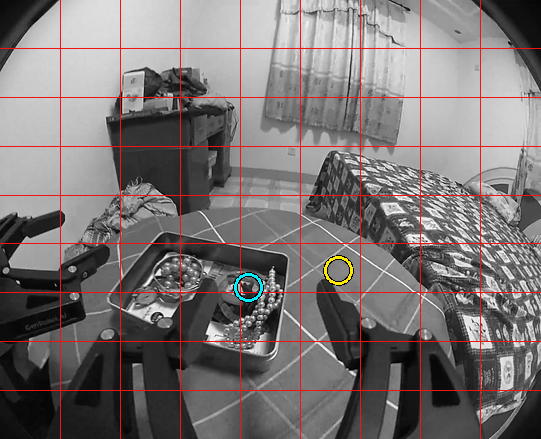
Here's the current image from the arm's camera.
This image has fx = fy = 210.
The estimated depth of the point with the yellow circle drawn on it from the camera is 32.5 centimeters.
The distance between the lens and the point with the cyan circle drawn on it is 22.6 centimeters.
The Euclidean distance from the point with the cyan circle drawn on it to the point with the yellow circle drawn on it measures 17.2 centimeters.
